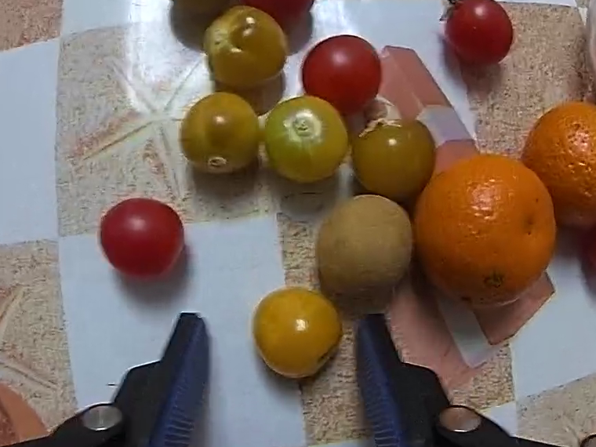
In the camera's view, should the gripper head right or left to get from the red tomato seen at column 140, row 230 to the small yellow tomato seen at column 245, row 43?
Right.
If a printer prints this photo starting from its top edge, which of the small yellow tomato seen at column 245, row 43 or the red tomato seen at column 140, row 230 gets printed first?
The small yellow tomato.
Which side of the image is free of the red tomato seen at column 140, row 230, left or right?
Right.
